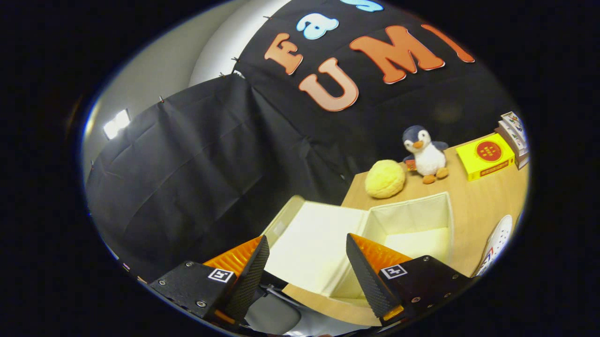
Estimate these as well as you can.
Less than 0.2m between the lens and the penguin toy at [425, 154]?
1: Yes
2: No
2: No
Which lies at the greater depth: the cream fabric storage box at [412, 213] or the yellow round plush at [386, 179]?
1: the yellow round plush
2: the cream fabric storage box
1: the yellow round plush
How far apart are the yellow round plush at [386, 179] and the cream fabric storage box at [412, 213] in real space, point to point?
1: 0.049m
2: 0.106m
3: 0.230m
3: 0.230m
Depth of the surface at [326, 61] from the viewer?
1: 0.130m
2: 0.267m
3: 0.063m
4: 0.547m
4: 0.547m
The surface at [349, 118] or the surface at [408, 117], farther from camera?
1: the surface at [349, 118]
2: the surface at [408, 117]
1: the surface at [349, 118]
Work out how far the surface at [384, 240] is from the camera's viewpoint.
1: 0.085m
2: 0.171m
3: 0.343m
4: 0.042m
3: 0.343m
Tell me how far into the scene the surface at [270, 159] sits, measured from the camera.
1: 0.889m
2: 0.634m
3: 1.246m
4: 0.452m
1: 0.889m
